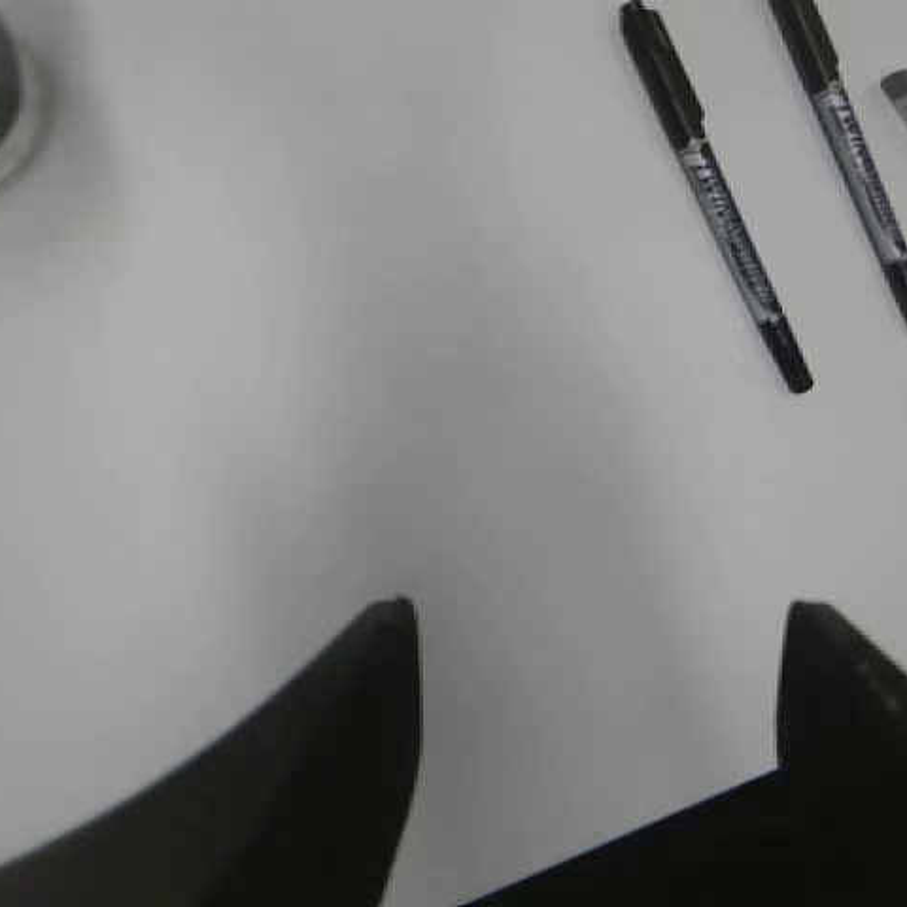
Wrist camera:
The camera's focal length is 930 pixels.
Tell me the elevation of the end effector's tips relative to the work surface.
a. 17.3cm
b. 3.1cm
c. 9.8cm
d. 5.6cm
a. 17.3cm

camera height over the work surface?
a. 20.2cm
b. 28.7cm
b. 28.7cm

